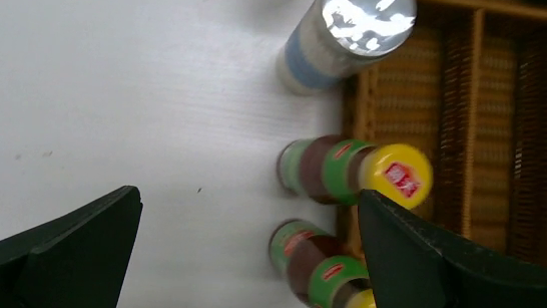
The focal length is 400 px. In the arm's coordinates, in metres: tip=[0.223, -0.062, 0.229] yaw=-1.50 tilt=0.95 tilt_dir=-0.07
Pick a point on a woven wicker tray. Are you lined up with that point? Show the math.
Woven wicker tray: at (470, 93)
Where the gripper would land if lowered straight down: (213, 184)
Gap right in the picture ≈ 0.218 m
Gap up in the picture ≈ 0.079 m
Picture right, in the arm's axes = (cos(yaw), sin(yaw)) = (cos(-1.50), sin(-1.50)) = (0.071, -0.997)
Picture up, in the arm's axes = (-sin(yaw), cos(yaw)) = (0.997, 0.071)
Move = gap right · picture right + gap up · picture up = 0.218 · (0.071, -0.997) + 0.079 · (0.997, 0.071) = (0.094, -0.212) m
Target = tip + move = (0.223, -0.062) + (0.094, -0.212) = (0.317, -0.274) m
Length of the move = √(0.094² + (-0.212)²) = 0.232 m
Lined up (within 0.02 m)? 0.232 ≥ 0.02, so no
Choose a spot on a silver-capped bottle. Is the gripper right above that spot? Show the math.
Silver-capped bottle: at (361, 18)
Where the gripper would land if lowered straight down: (213, 184)
Gap right in the picture ≈ 0.076 m
Gap up in the picture ≈ 0.100 m
Picture right, in the arm's axes = (cos(yaw), sin(yaw)) = (cos(-1.50), sin(-1.50)) = (0.071, -0.997)
Picture up, in the arm's axes = (-sin(yaw), cos(yaw)) = (0.997, 0.071)
Move = gap right · picture right + gap up · picture up = 0.076 · (0.071, -0.997) + 0.100 · (0.997, 0.071) = (0.105, -0.069) m
Target = tip + move = (0.223, -0.062) + (0.105, -0.069) = (0.328, -0.131) m
Length of the move = √(0.105² + (-0.069)²) = 0.126 m
Lined up (within 0.02 m)? 0.126 ≥ 0.02, so no
